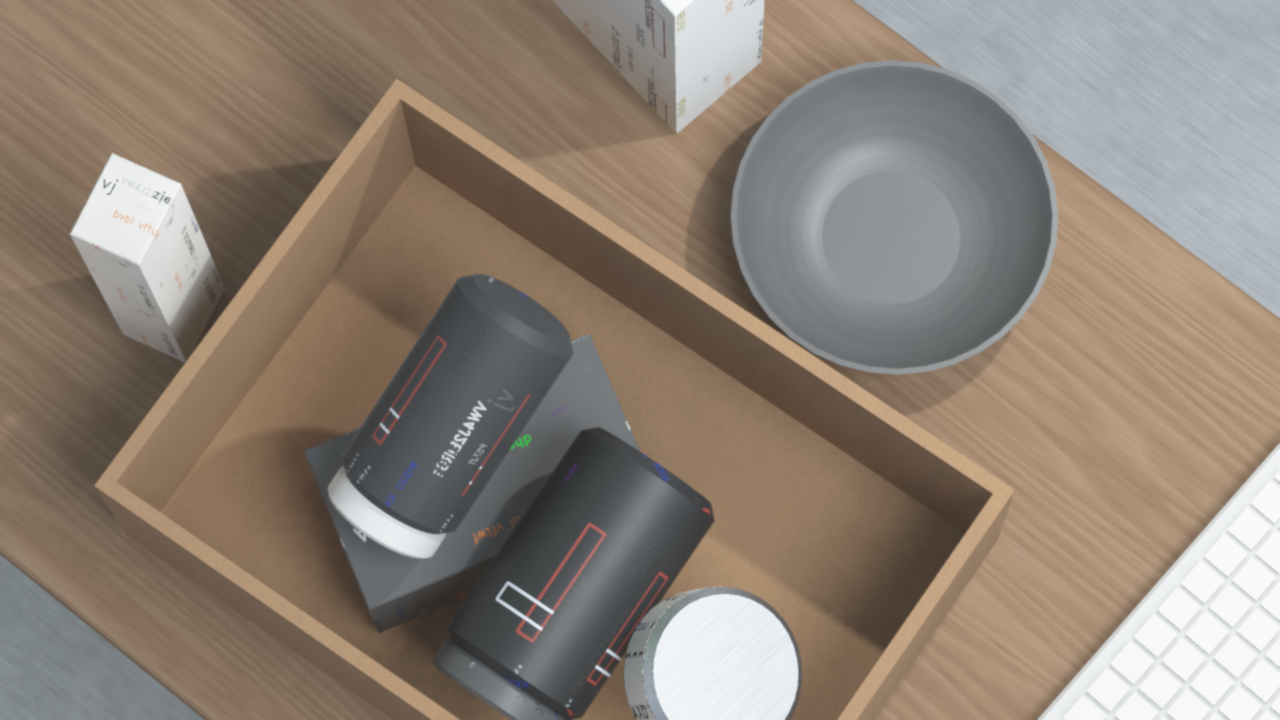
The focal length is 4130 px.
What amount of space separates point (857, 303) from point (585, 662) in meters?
0.285

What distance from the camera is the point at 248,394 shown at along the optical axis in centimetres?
219.8

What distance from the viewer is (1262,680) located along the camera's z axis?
2.138 m

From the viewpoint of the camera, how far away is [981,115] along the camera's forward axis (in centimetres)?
220.0

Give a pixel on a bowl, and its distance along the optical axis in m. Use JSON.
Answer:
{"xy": [894, 217], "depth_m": 2.216}

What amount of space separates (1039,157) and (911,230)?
0.271ft

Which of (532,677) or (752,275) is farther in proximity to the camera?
(752,275)

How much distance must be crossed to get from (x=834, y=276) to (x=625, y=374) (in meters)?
0.124

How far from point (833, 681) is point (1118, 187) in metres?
1.043

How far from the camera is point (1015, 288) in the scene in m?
2.180

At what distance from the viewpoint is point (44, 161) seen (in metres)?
2.234

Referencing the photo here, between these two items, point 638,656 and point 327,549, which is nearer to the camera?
point 638,656

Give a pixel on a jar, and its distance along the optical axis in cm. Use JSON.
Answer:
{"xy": [450, 415], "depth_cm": 203.1}

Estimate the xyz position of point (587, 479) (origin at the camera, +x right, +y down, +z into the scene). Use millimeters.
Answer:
(-26, 59, 2039)

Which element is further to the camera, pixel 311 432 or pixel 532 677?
pixel 311 432

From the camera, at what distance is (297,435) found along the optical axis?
7.190 ft

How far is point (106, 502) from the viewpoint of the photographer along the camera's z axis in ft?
6.891

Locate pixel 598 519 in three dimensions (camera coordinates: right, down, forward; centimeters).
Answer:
(-2.0, 7.9, 203.1)

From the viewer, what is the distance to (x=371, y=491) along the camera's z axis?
204.5cm
